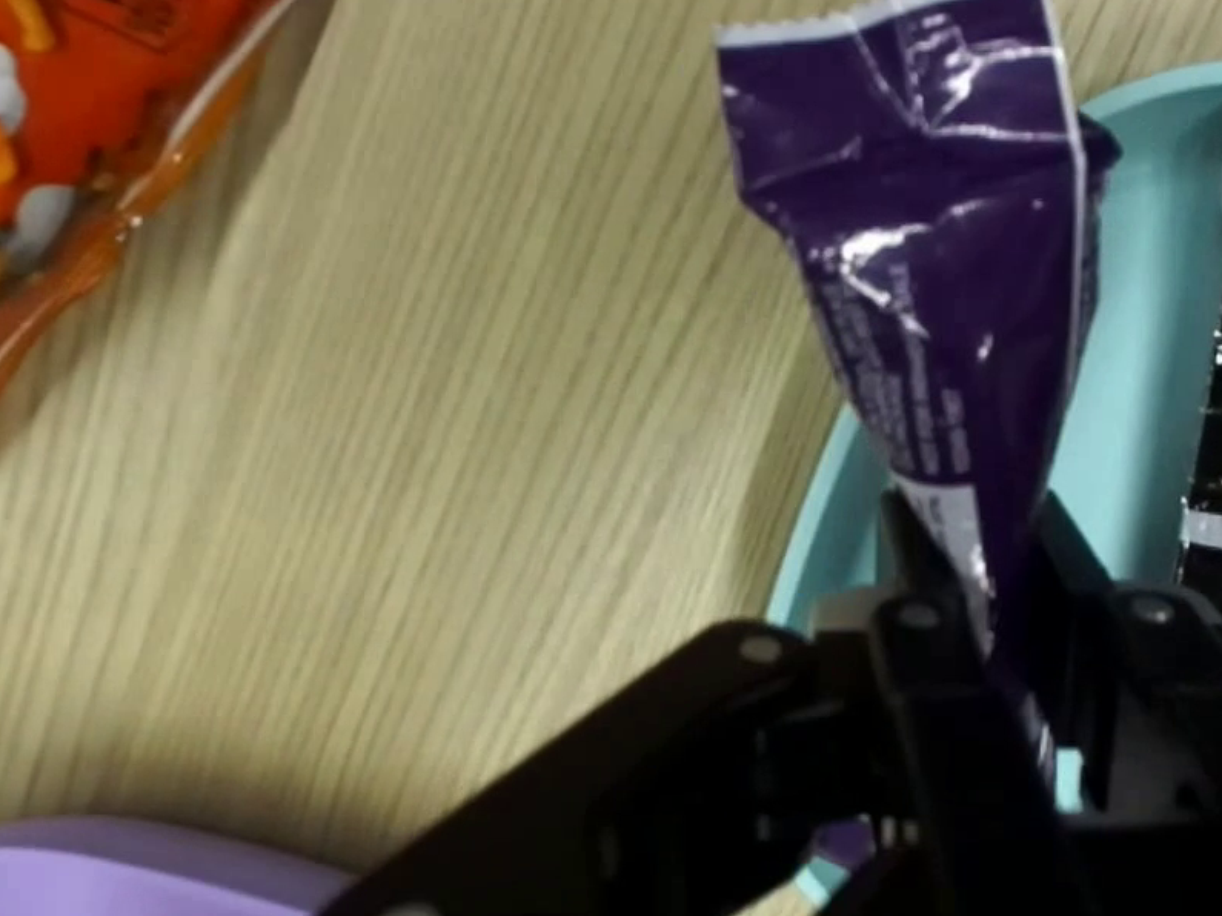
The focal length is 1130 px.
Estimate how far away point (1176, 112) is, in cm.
20.6
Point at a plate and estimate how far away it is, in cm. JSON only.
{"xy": [1144, 305], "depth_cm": 22.4}
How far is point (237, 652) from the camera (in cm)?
23.4
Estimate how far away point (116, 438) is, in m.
0.220
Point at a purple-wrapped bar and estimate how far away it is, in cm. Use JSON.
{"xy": [935, 226], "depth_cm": 12.8}
